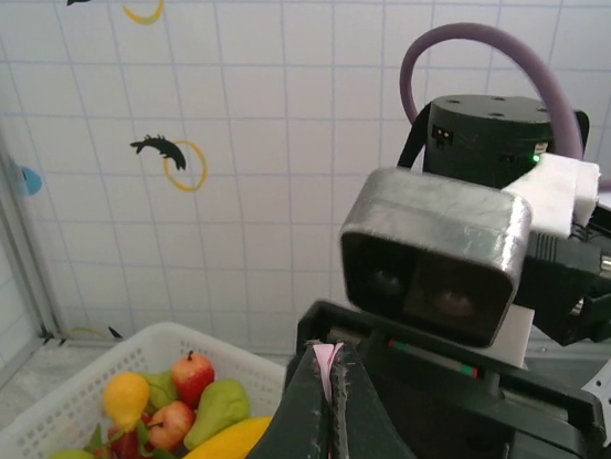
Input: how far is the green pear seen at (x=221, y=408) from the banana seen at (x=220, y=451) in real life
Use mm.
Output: I get 49 millimetres.
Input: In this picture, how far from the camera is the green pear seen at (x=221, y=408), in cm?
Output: Its depth is about 50.7 centimetres.
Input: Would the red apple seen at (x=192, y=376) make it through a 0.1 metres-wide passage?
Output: yes
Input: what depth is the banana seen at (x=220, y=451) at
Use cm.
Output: Close to 47.1 centimetres.
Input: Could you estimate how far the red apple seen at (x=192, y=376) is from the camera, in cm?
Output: Approximately 53.2 centimetres.
